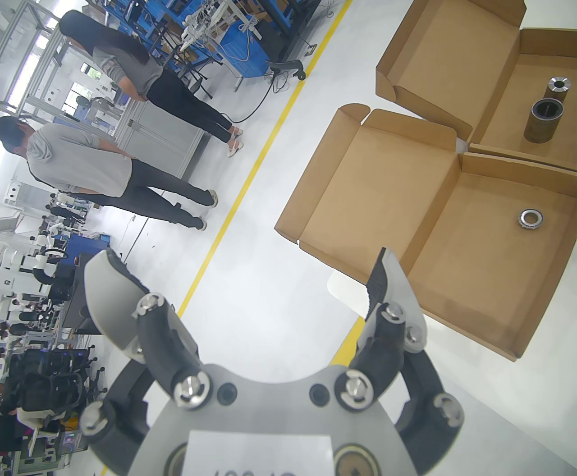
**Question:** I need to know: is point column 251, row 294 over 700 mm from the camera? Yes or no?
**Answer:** Yes

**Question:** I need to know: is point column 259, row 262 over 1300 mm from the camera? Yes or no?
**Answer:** Yes

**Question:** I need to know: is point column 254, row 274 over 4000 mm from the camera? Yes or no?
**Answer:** No

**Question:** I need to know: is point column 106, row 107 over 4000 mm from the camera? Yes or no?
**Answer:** No

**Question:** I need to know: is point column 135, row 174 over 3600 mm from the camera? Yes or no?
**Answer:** No

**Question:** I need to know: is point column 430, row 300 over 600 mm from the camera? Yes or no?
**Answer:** No

